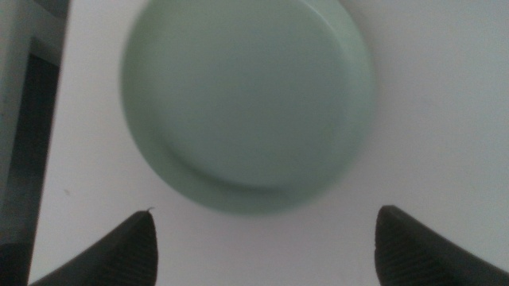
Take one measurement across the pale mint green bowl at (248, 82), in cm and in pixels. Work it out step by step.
Real size ≈ 18.8 cm
Edges: (123, 106), (372, 106)
Size in pixels = 372 - 123 = 249 px
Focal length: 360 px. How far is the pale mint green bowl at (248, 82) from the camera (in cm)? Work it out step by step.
Depth = focal length · real size / size in pixels = 360 · 18.8 / 249 = 27.2 cm
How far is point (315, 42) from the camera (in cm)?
28.3
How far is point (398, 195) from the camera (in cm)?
28.6
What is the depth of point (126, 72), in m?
0.259
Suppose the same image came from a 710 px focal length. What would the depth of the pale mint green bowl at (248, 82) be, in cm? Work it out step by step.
Depth = focal length · real size / size in pixels = 710 · 18.8 / 249 = 53.6 cm
